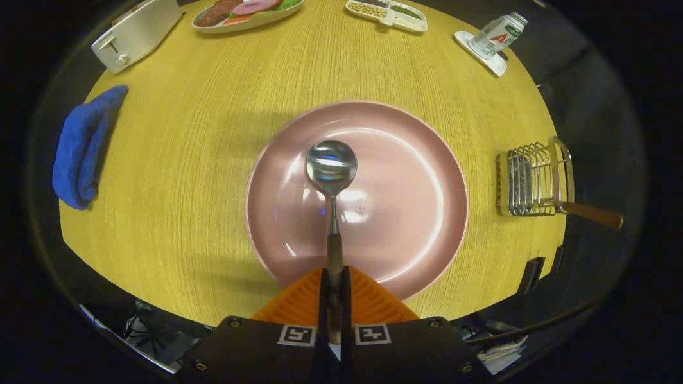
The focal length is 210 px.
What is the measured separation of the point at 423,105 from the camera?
222mm

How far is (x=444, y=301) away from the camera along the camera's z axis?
0.654ft

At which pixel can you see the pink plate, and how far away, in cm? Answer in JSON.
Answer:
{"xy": [411, 194], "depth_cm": 19.2}

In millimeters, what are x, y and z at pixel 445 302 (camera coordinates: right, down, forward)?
(130, 162, 199)

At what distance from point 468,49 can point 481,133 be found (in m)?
0.254

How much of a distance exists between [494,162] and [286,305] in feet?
1.028

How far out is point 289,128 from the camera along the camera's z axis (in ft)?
0.504

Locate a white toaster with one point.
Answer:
[138, 32]

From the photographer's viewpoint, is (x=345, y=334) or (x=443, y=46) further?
(x=443, y=46)

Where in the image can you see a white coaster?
[492, 63]

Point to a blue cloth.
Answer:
(84,146)

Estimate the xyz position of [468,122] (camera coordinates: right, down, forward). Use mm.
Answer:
(179, -110, 235)

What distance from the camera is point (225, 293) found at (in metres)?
0.153

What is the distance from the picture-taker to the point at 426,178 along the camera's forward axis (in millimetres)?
196

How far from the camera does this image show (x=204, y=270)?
0.151 metres

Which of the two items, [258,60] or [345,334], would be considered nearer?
[345,334]

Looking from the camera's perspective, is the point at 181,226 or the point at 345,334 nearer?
the point at 345,334

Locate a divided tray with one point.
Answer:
(386,13)

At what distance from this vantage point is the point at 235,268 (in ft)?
0.520

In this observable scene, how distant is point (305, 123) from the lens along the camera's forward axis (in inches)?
6.25

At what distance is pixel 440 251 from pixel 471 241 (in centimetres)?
6.6

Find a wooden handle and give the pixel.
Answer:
(594, 212)

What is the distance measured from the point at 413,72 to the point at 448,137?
115 mm
